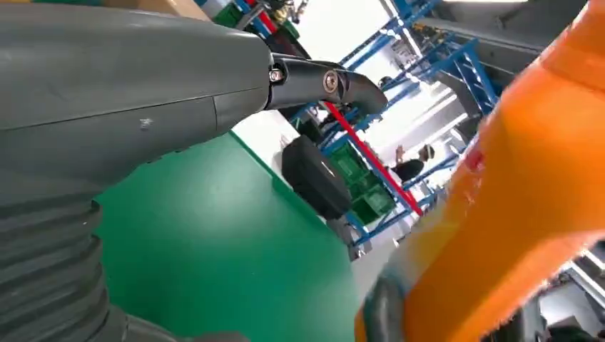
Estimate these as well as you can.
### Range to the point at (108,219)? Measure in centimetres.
37.1

